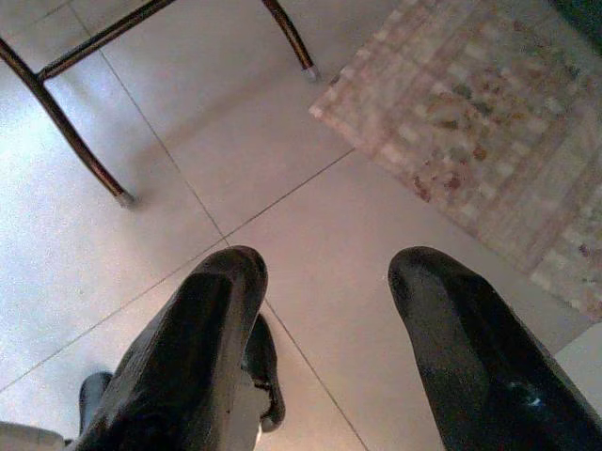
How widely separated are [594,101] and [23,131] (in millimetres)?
1071

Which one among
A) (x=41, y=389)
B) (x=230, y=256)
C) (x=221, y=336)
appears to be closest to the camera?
(x=221, y=336)

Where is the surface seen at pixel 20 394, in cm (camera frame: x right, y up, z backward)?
(-48.2, -29.4, -65.7)

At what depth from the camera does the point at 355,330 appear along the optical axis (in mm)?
659

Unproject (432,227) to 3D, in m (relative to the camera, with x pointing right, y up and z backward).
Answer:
(0.236, -0.008, -0.684)

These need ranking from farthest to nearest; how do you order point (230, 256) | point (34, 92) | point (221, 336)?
point (34, 92) → point (230, 256) → point (221, 336)

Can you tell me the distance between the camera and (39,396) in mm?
655

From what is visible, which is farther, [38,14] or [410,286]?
[38,14]

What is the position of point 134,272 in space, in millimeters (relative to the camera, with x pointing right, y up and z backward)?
(-295, -87, -678)

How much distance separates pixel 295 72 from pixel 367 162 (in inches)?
8.68

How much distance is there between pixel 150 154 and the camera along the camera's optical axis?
2.310 ft

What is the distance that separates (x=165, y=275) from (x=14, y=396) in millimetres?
324

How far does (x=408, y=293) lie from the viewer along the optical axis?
0.308ft

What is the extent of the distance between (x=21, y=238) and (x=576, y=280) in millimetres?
996

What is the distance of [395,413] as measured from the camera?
0.639m

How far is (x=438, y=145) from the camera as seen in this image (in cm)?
70.3

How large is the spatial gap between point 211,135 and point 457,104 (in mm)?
465

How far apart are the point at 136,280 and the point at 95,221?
0.441ft

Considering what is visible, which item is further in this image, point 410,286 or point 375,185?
point 375,185

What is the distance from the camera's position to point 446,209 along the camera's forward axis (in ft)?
2.257

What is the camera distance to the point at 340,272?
0.674 metres

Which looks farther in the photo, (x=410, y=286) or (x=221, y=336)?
(x=410, y=286)

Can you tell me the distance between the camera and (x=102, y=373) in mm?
652
